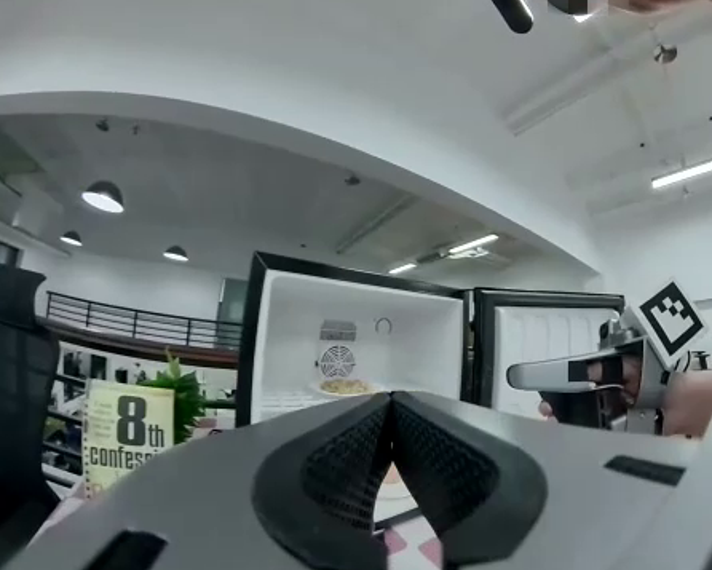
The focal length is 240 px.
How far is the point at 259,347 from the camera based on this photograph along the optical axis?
0.31 metres

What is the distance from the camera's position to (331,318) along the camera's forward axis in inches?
22.31

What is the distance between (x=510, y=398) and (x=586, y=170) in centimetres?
400.7

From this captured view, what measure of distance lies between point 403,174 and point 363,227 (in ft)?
8.52

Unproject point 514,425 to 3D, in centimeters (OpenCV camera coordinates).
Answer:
(5.2, 4.9, 6.5)

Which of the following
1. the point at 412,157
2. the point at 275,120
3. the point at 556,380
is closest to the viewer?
the point at 556,380

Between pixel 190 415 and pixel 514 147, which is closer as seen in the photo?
pixel 190 415

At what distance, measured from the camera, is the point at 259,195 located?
327.2 centimetres

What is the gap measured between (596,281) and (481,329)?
4.55 m

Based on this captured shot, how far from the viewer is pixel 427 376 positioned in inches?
20.23

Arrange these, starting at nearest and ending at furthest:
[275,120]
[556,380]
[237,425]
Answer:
[556,380], [237,425], [275,120]

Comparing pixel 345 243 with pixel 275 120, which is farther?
pixel 345 243

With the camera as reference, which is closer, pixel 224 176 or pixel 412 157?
pixel 412 157

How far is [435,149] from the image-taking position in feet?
5.38

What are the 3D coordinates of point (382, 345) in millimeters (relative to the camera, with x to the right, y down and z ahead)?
(66, 157, 611)

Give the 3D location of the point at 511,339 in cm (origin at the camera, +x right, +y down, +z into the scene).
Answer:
(29.8, 10.9, 40.3)

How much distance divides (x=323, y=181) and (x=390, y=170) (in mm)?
1728

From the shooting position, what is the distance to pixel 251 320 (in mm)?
305

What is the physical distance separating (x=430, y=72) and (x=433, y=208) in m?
1.90

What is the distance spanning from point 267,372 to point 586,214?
5.00 m

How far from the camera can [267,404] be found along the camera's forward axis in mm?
345

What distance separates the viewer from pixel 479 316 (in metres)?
0.42

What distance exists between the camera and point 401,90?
1608 mm
